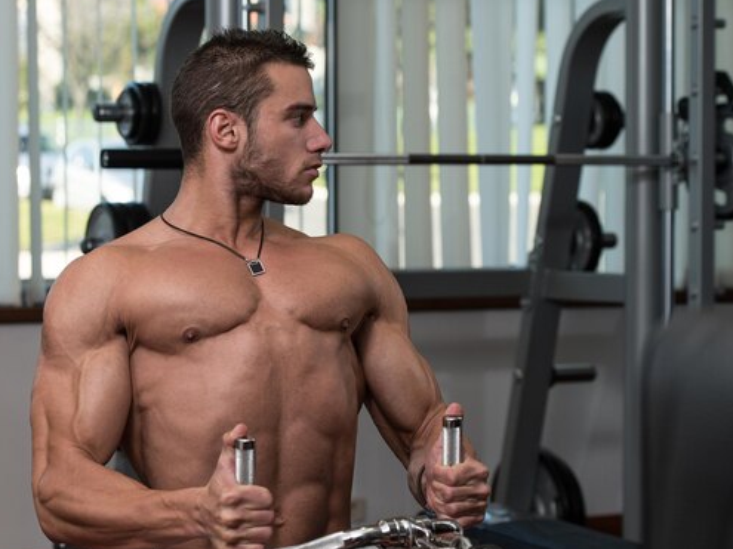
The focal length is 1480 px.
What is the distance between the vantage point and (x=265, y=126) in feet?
5.62

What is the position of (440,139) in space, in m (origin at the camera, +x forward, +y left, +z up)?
(3.60, -0.18, 0.33)

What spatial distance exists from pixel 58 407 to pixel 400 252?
207 cm

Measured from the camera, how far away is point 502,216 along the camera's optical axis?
368cm

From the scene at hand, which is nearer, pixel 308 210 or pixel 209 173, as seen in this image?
pixel 209 173

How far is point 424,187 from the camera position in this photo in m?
3.58

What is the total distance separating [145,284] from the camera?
5.38ft

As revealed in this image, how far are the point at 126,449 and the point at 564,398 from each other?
2280mm

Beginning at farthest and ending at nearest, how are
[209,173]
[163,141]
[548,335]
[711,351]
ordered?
[548,335]
[163,141]
[209,173]
[711,351]

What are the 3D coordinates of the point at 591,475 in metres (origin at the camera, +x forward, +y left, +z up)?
(3.85, -0.59, -0.52)

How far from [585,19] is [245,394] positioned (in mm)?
1804

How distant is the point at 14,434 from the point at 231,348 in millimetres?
1692

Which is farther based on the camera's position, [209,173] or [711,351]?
[209,173]

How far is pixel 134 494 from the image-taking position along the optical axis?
148 cm

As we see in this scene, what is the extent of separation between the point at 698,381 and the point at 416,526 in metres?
0.65

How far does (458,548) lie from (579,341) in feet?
8.57

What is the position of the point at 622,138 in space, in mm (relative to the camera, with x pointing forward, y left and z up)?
(3854, -665, 354)

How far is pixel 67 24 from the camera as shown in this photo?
325 cm

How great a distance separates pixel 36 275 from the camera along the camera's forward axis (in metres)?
3.22

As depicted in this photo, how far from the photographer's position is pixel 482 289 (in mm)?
3647

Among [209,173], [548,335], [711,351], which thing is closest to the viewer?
[711,351]

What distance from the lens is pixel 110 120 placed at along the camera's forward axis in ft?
9.01

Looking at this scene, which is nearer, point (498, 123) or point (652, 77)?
point (652, 77)
